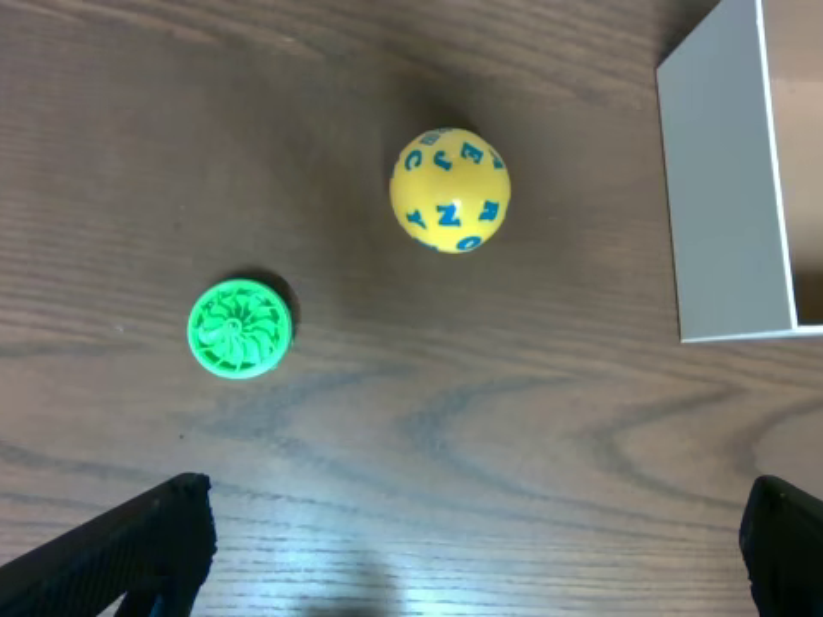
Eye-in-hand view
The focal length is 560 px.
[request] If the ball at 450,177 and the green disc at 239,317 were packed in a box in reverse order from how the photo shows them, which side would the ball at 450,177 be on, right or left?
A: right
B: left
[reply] B
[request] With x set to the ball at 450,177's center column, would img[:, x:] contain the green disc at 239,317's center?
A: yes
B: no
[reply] B
